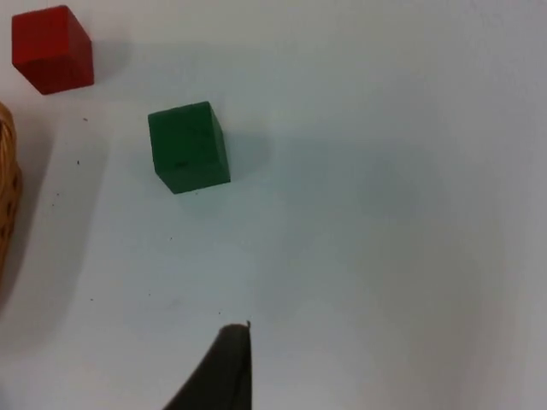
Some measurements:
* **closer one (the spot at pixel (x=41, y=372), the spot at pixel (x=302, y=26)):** The spot at pixel (x=41, y=372).
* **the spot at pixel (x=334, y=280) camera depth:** 395 millimetres.
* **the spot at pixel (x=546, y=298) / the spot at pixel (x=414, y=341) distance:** 98 millimetres.
